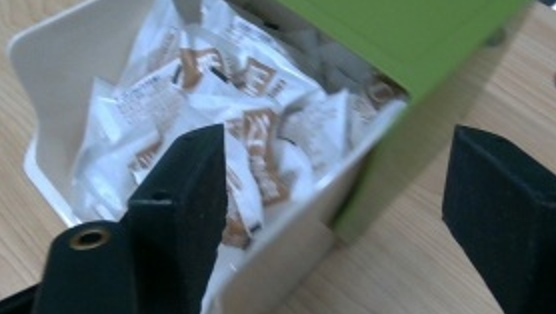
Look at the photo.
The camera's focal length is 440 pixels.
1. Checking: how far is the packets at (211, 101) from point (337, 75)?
I get 7.2 cm.
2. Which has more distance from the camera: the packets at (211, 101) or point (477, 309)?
Point (477, 309) is further.
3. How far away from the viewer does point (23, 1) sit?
It's about 36.8 cm away.
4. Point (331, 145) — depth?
18.7 cm from the camera.
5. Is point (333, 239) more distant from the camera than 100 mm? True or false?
true
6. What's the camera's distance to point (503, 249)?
8.0 cm or so.
